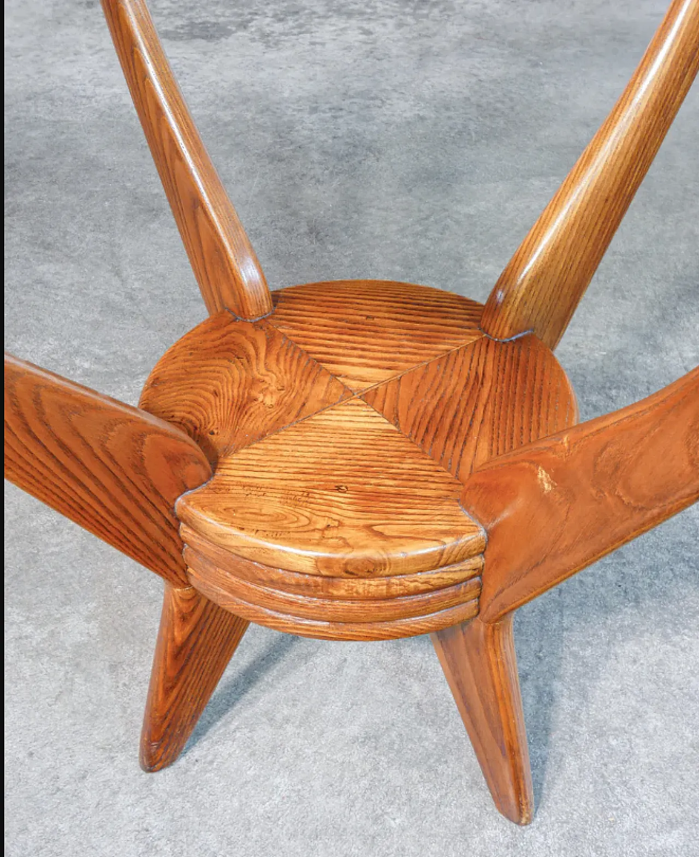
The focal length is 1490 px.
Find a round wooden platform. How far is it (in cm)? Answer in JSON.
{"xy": [349, 451], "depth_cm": 99.4}
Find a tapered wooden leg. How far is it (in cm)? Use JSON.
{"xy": [491, 708], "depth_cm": 104.3}
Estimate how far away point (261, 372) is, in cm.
106.2
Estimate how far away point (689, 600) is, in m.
1.256
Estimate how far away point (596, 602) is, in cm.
125.6
